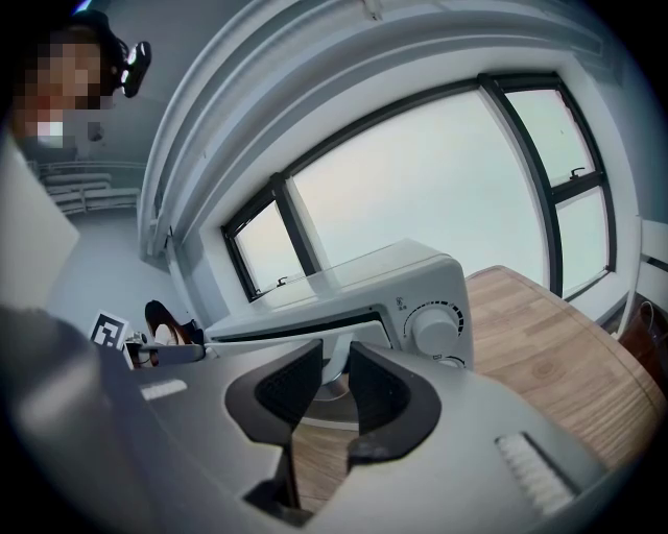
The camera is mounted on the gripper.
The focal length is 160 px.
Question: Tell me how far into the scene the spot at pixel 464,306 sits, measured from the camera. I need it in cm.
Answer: 10.9

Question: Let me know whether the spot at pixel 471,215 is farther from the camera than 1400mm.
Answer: no

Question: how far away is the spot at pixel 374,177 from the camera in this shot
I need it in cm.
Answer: 90.3

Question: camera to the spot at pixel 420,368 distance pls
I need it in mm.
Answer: 64

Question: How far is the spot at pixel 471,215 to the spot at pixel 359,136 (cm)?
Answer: 85.7

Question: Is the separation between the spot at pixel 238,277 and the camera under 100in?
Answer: yes

